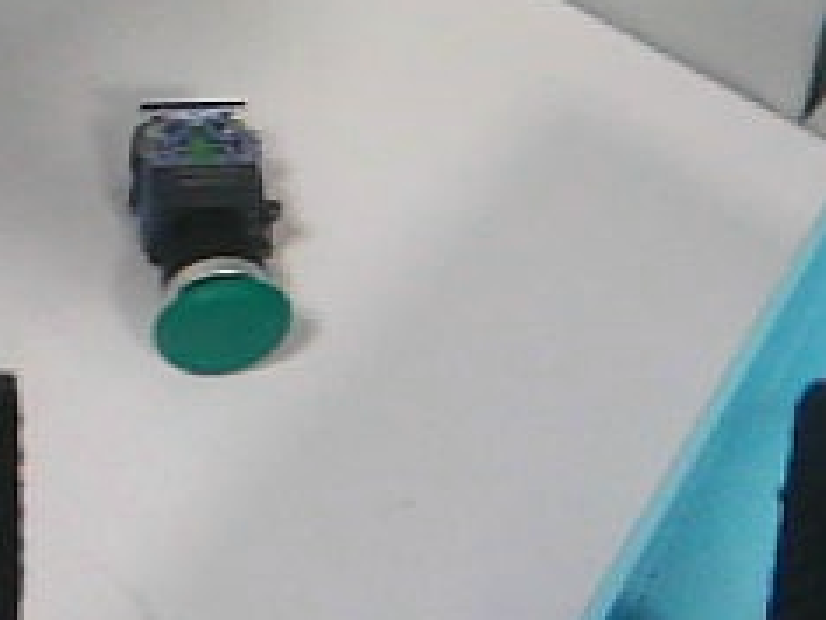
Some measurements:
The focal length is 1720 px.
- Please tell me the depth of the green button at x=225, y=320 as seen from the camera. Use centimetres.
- Close to 46.9 cm.
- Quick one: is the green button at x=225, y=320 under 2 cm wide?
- No.
